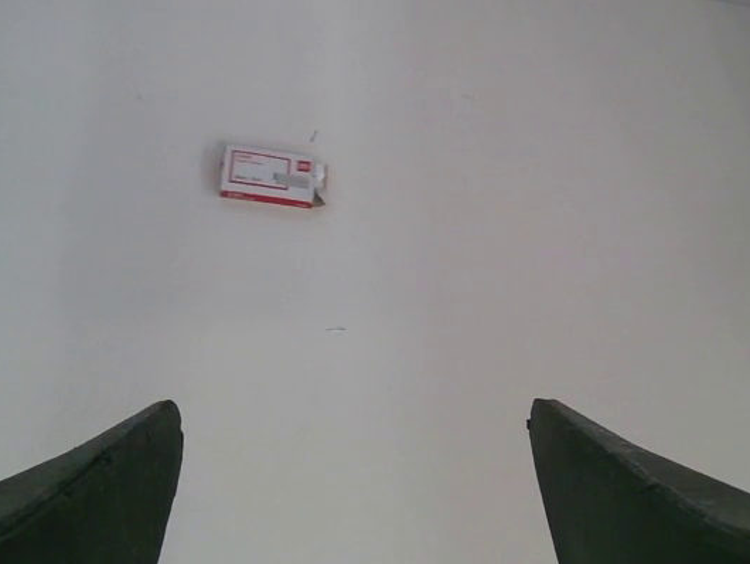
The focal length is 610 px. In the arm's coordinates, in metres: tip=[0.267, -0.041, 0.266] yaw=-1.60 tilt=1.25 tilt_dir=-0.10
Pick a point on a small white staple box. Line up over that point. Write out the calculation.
Small white staple box: pixel (278, 177)
Going straight down, the gripper lands at: (279, 512)
Gap right in the image ~ -0.013 m
Gap up in the image ~ 0.235 m
Image right, in the arm's axes = (cos(yaw), sin(yaw)) = (cos(-1.60), sin(-1.60)) = (-0.029, -1.000)
Image up, in the arm's axes = (-sin(yaw), cos(yaw)) = (1.000, -0.029)
Move = gap right * image right + gap up * image up = -0.013 * (-0.029, -1.000) + 0.235 * (1.000, -0.029) = (0.235, 0.006) m
Target = tip + move = (0.267, -0.041) + (0.235, 0.006) = (0.502, -0.035) m
Length of the move = sqrt(0.235**2 + 0.006**2) = 0.235 m
Lined up before moving (within 0.02 m)? 0.235 >= 0.02, so no
